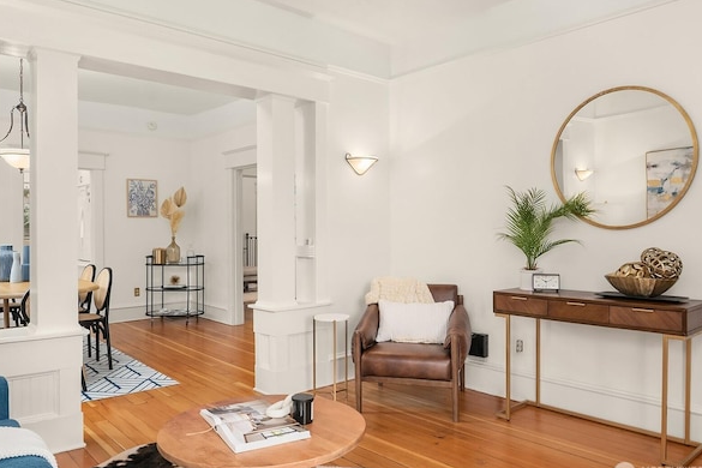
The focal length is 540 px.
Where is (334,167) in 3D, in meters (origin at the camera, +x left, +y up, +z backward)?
(0.14, 0.56, -4.56)

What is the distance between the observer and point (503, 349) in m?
4.22

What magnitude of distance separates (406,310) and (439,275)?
65 cm

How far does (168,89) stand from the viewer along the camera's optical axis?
6310 mm

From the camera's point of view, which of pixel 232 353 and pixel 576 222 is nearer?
pixel 576 222

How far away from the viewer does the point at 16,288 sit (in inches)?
184

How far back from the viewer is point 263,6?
4.02m

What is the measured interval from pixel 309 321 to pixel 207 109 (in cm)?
420

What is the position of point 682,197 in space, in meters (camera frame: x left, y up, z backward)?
(-1.99, 0.22, -3.29)

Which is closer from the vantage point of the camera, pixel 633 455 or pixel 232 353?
pixel 633 455

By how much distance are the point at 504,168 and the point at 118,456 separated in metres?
3.27

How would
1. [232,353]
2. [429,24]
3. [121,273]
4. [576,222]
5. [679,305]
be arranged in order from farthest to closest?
[121,273]
[232,353]
[429,24]
[576,222]
[679,305]

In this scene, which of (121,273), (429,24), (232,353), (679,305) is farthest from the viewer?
(121,273)

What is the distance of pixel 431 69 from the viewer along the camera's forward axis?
4697mm

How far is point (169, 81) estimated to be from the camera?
376 centimetres

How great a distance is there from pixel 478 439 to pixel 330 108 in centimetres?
277

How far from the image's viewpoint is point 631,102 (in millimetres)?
3501

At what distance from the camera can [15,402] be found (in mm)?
2941

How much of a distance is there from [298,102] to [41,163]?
2050 millimetres

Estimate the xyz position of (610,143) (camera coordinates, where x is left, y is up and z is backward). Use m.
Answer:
(-1.70, 0.59, -3.59)

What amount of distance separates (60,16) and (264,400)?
2.49 m

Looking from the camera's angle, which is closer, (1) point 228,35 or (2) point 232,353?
(1) point 228,35

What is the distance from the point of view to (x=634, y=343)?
3527 millimetres
